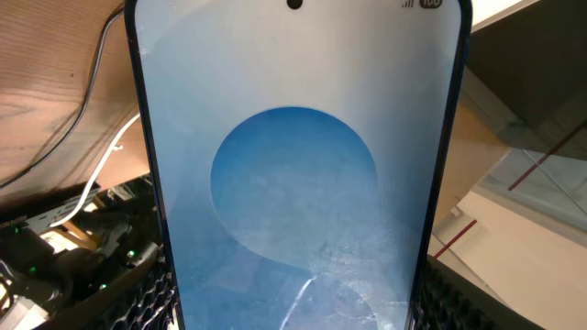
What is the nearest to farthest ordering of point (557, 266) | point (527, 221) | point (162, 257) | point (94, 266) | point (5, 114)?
point (162, 257)
point (5, 114)
point (94, 266)
point (557, 266)
point (527, 221)

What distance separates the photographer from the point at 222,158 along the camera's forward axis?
79mm

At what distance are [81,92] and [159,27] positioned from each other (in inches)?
16.06

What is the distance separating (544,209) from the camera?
2164 mm

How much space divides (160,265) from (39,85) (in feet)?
1.160

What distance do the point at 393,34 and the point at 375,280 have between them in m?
0.069

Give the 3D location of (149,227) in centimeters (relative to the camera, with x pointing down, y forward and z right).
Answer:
(9.5, 45.2, -22.2)

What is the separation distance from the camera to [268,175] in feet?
0.265

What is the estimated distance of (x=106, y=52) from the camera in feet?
1.205

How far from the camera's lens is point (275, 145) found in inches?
3.07

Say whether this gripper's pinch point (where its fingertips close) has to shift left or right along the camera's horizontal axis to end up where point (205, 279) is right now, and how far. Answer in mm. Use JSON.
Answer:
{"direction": "left", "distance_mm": 27}

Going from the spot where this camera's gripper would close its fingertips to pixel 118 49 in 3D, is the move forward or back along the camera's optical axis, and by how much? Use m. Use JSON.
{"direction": "forward", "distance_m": 0.285}

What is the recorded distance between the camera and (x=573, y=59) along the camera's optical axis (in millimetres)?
619

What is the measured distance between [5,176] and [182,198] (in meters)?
0.463

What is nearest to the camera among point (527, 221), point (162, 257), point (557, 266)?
point (162, 257)

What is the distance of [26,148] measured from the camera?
1.239 ft

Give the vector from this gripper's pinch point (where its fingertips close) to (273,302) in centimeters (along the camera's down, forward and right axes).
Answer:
(1.0, 0.0, -0.6)

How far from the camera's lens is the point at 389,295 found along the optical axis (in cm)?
9.1

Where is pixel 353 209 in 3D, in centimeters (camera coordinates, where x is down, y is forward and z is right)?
(1.2, 8.3, 1.6)

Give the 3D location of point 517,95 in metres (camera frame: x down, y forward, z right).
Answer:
(-0.195, 0.826, 0.623)

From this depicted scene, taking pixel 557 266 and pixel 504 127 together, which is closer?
pixel 504 127

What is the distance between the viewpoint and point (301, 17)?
6.7 cm

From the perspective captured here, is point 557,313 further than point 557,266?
No

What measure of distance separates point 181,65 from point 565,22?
77.3 cm

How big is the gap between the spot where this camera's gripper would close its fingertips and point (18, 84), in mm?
365

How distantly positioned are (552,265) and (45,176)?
2.591m

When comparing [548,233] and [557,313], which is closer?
[557,313]
